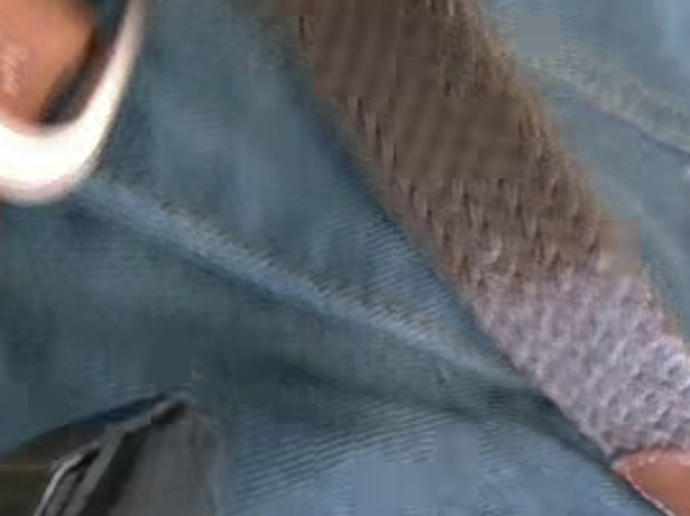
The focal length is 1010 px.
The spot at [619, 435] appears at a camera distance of 17.0 centimeters.
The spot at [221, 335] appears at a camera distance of 13.8 centimeters.
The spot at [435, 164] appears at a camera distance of 15.5 centimeters.
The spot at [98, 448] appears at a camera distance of 7.9 centimeters.
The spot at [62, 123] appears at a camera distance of 11.5 centimeters.
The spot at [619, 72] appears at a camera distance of 22.4 centimeters.
